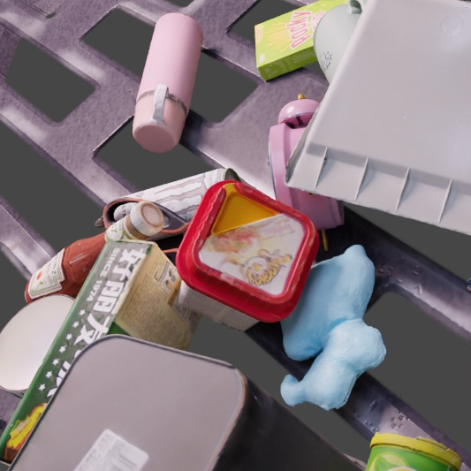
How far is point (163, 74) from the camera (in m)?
0.995
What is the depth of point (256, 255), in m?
0.712
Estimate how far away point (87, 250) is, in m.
0.831
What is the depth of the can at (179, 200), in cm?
91.0
